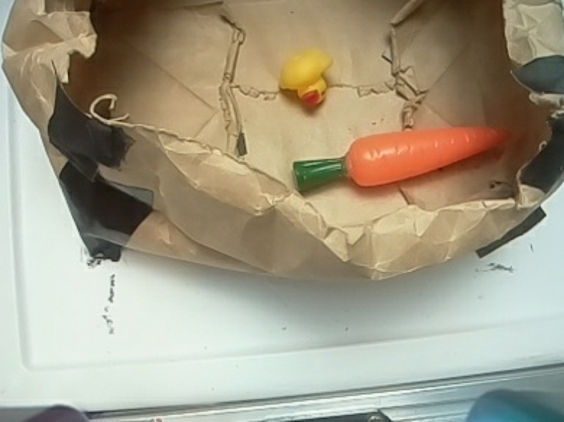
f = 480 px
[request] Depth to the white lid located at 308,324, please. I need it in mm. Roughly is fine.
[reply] About 289 millimeters
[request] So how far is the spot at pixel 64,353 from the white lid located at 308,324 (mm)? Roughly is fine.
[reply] About 156 millimeters
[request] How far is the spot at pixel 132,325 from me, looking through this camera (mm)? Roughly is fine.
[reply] About 291 millimeters
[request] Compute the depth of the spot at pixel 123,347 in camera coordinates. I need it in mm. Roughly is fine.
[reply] About 288 millimeters
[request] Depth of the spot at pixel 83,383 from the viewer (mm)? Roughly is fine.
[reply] About 284 millimeters
